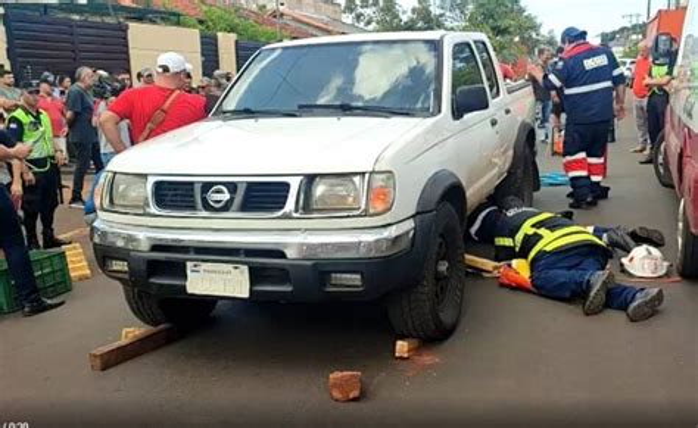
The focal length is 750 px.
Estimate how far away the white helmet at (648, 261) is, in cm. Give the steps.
Endpoints: (620, 263), (670, 263)
Real span ≈ 35.7 cm
Span in the image = 670 − 620 = 50 px
Depth = focal length × real span / span in the image = 750 × 35.7 / 50 = 535.5 cm
